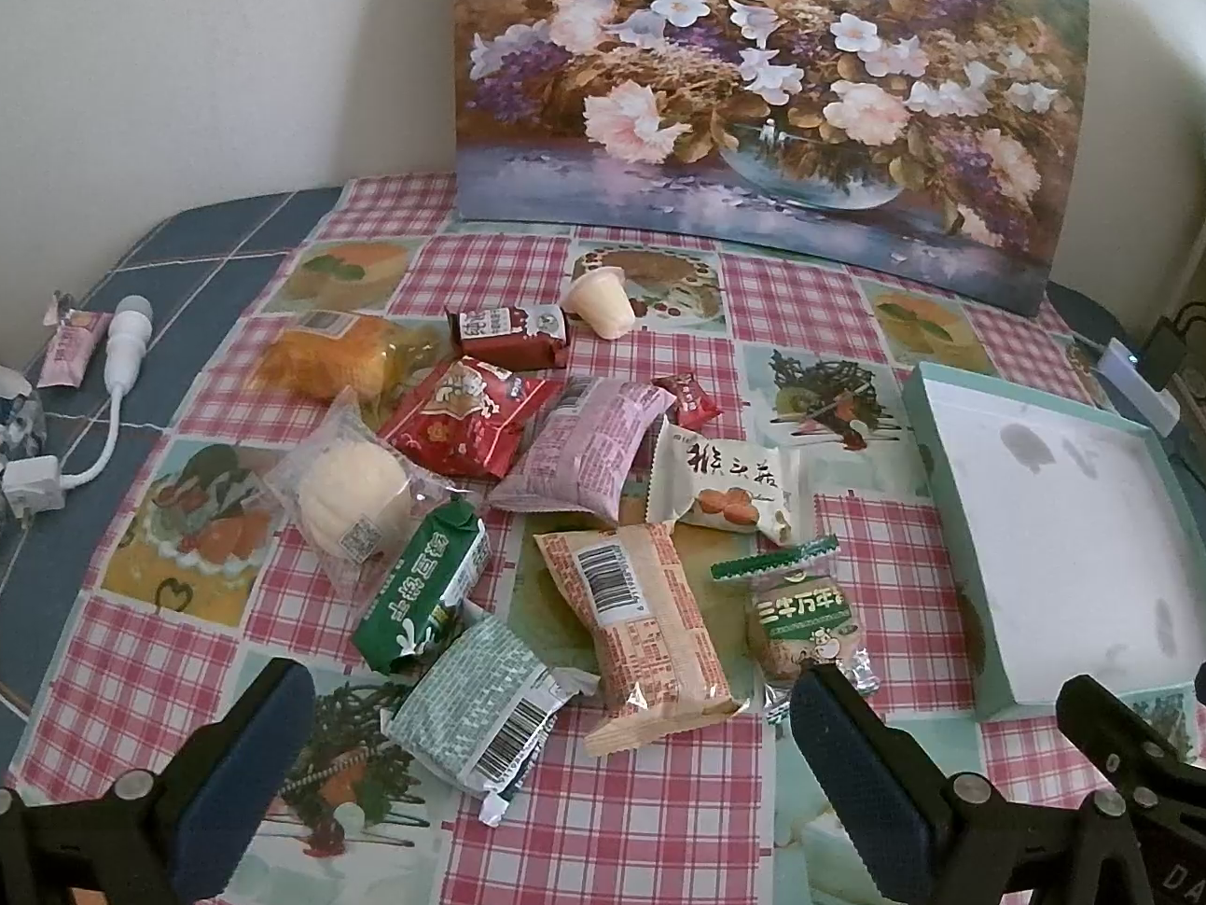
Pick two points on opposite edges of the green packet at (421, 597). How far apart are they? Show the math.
True size ≈ 7.6 cm
Edges: (379, 670), (475, 509)
Size in the image = sqrt((475 - 379)^2 + (670 - 509)^2) = 187 px
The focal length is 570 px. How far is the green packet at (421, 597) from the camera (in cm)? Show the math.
Distance from the camera = focal length * true size / size in the image = 570 * 7.6 / 187 = 23.2 cm
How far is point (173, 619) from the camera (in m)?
0.256
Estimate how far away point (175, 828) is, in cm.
5.4
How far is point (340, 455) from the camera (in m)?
0.264
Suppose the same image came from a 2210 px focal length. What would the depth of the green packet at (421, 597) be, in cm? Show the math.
Distance from the camera = focal length * true size / size in the image = 2210 * 7.6 / 187 = 89.8 cm
